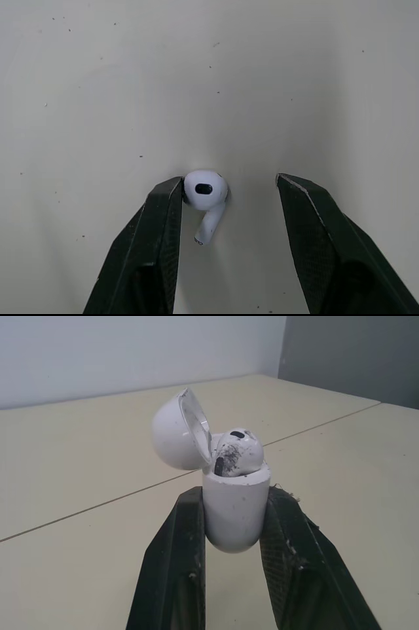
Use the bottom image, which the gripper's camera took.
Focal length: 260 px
Question: Given the point at (122, 487) and the point at (266, 549), return the one closer to the camera.
[A] the point at (266, 549)
[B] the point at (122, 487)
Answer: A

Question: For the point at (251, 352) and the point at (205, 498), whose distance to the camera is larger?
[A] the point at (205, 498)
[B] the point at (251, 352)
Answer: B

Question: Which of the point at (251, 358) or the rounded lid @ (176, 437) is the shorter distance from the camera?
[A] the point at (251, 358)
[B] the rounded lid @ (176, 437)
Answer: B

Question: For this image, determine the depth of the point at (13, 567).
[A] 2.7 cm
[B] 9.9 cm
[C] 18.9 cm
[D] 5.2 cm
Answer: C

Question: What distance is the point at (262, 352) from the camera at?
[A] 323.8 cm
[B] 132.9 cm
[C] 85.2 cm
[D] 207.5 cm
Answer: C

